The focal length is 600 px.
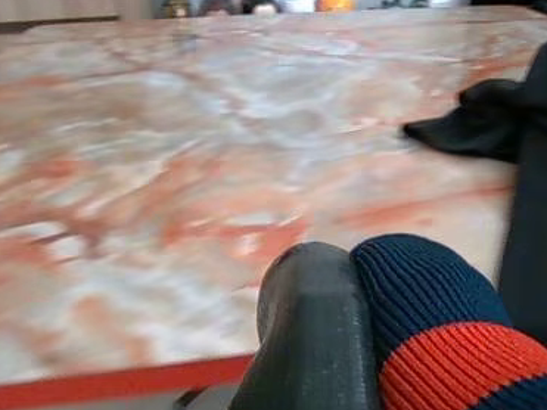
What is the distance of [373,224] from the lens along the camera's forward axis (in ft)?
1.240

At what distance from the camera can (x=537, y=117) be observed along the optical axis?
0.427m

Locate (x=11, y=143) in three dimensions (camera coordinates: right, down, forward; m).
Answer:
(-0.228, -0.053, 0.542)

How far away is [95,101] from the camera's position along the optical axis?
64.3cm

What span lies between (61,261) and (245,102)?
0.304 m

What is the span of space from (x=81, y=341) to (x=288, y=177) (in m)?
0.204

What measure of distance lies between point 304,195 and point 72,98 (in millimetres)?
351

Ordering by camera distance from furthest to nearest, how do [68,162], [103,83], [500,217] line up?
[103,83] > [68,162] > [500,217]

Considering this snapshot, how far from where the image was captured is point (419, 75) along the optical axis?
67.9 cm

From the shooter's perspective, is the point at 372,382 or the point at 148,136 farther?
the point at 148,136

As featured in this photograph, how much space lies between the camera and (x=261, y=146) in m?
0.505

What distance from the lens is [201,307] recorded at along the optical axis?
31.3cm

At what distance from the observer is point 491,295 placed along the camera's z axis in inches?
3.05

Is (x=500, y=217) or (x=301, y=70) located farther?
(x=301, y=70)

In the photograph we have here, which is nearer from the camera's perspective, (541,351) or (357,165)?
(541,351)

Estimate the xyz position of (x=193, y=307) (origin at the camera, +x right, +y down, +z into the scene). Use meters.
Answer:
(-0.041, 0.054, 0.313)

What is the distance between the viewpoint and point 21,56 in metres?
0.837

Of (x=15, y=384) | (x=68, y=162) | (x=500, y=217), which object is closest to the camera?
(x=15, y=384)

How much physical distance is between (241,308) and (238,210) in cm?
10.9

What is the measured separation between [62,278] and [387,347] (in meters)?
0.310

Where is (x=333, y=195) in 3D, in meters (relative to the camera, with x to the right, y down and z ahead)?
(0.043, -0.007, 0.416)

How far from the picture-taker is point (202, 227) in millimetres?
386

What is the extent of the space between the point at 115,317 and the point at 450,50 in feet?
2.030
